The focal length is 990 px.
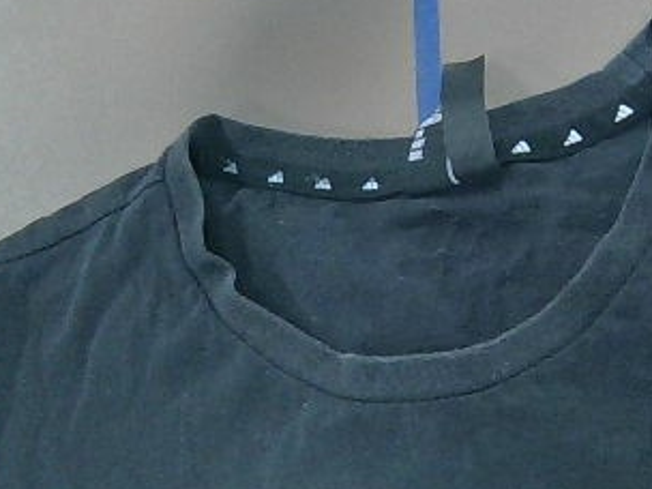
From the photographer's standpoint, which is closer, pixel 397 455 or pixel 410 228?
pixel 397 455

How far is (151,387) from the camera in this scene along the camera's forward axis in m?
0.38

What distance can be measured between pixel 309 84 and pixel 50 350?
148mm

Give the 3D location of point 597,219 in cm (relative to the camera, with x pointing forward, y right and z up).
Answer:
(33.0, 9.2, 0.9)

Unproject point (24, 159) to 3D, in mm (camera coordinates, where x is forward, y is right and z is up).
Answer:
(448, -129, 36)

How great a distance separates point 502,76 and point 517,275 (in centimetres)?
7.8

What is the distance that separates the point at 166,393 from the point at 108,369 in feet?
0.10

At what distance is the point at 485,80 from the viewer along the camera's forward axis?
367mm

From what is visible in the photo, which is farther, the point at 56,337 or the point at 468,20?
the point at 56,337

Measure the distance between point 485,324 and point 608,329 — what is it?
0.04 metres

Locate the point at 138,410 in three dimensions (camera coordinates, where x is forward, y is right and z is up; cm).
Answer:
(38.2, -7.1, -6.3)

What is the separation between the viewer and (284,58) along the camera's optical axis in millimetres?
407

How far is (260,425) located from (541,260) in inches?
4.59

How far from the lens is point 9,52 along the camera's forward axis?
0.47 metres

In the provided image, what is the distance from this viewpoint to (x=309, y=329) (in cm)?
36.2

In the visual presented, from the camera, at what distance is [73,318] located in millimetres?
407

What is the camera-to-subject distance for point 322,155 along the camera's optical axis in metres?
0.38

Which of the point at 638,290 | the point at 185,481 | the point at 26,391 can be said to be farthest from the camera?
the point at 26,391

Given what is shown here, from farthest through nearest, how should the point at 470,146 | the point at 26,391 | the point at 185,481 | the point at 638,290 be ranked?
the point at 26,391, the point at 185,481, the point at 470,146, the point at 638,290

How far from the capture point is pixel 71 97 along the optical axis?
0.45 metres

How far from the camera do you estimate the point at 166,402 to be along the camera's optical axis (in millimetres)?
378

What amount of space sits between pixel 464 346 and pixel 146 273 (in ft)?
0.44

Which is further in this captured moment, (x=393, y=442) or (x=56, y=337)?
(x=56, y=337)
